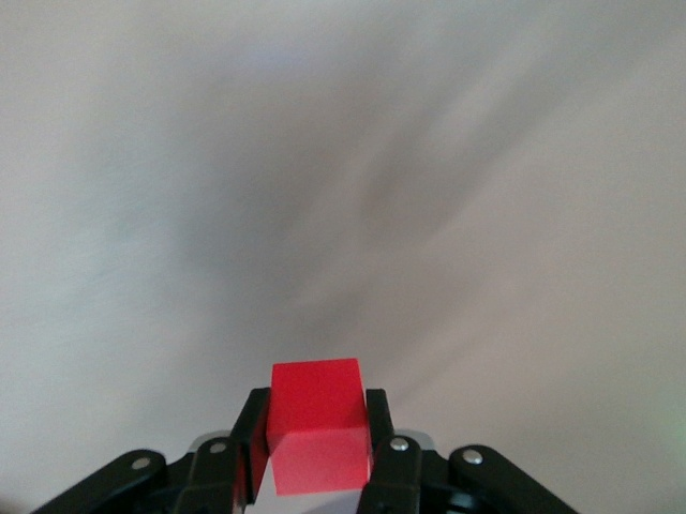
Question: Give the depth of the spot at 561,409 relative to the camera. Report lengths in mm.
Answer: around 330 millimetres

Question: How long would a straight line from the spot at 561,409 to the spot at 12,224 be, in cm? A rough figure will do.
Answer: around 39 centimetres

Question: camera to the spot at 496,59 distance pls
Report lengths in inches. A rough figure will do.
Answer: around 7 inches

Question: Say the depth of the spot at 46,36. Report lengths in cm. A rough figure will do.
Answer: around 17 centimetres

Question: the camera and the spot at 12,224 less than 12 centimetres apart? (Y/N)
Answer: N

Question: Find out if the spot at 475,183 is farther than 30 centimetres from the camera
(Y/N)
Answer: N

